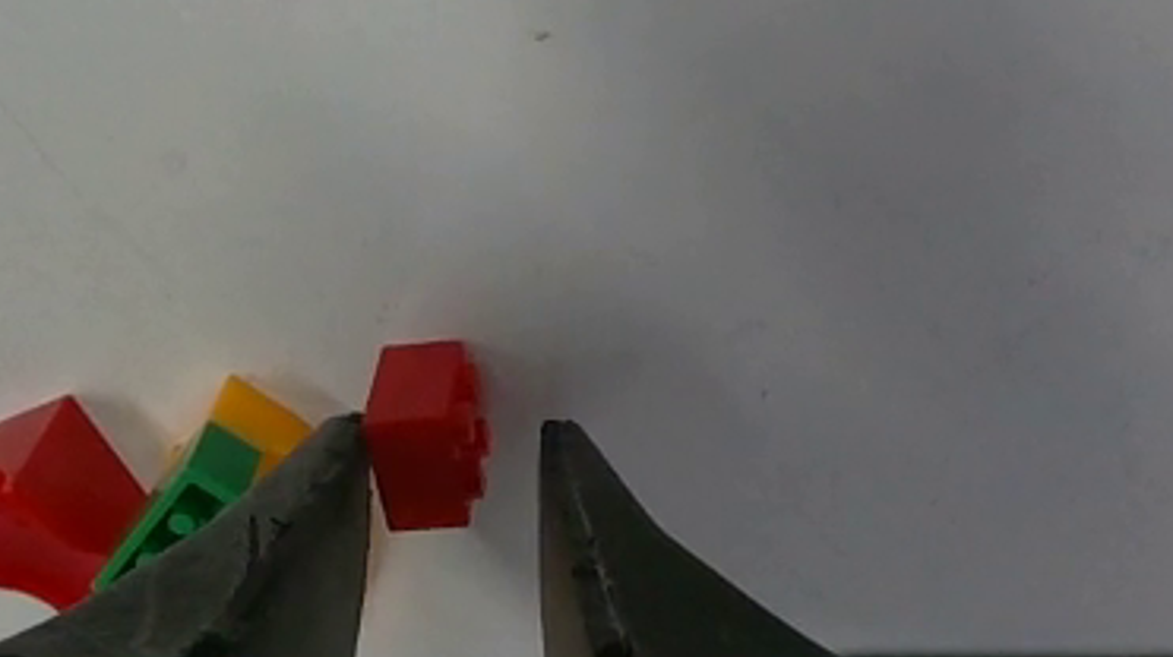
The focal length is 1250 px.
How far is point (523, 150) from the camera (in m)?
0.136
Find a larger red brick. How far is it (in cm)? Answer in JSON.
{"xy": [33, 497], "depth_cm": 14.8}
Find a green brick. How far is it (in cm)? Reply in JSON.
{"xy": [178, 503], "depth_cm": 14.4}
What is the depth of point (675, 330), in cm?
14.6
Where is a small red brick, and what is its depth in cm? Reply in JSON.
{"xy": [431, 431], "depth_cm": 13.8}
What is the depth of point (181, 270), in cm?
14.7
